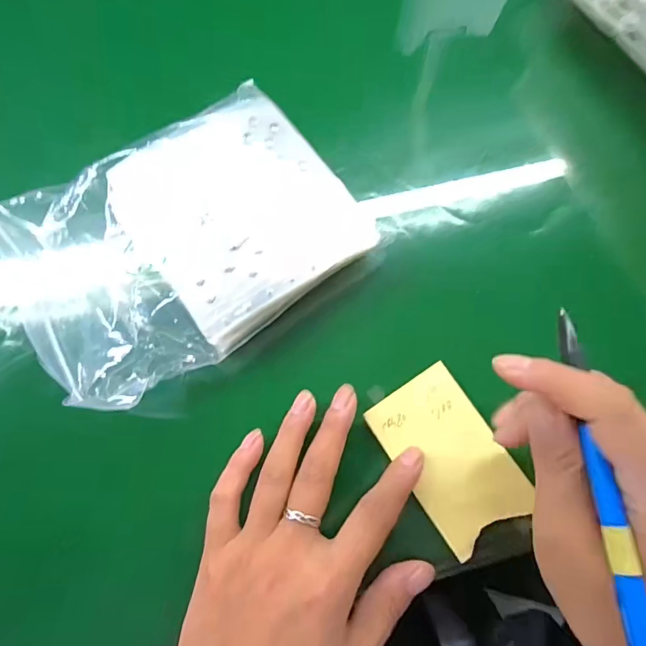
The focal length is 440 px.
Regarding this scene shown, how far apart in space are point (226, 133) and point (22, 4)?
1186 millimetres

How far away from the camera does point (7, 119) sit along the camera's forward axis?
1.089 meters

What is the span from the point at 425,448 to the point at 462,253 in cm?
13.2

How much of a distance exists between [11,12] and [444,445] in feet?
4.471

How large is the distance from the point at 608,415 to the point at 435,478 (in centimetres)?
10.6

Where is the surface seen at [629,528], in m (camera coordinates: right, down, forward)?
(0.111, 0.074, 0.162)

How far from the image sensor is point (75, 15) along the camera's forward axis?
109.1cm

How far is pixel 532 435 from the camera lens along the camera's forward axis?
0.612 ft

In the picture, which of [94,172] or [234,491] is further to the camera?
[94,172]

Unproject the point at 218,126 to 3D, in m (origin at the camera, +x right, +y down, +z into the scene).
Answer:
(-0.062, -0.118, 0.261)

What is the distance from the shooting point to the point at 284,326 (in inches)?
11.59

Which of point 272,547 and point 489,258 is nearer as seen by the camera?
point 272,547

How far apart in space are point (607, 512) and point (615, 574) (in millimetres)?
20

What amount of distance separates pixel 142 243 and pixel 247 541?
0.608 feet

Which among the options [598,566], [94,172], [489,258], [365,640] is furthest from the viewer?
[489,258]

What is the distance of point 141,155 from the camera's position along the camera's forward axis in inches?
9.82

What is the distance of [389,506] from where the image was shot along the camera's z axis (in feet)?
0.718

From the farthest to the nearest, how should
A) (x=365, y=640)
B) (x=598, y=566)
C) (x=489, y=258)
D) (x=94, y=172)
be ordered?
(x=489, y=258), (x=94, y=172), (x=365, y=640), (x=598, y=566)

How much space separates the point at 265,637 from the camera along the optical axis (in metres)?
0.187

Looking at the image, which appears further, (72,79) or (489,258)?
(72,79)

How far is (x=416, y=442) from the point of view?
24.6 cm

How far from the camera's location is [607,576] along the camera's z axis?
0.162 meters

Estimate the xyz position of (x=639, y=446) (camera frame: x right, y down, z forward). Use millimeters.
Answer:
(113, 44, 159)
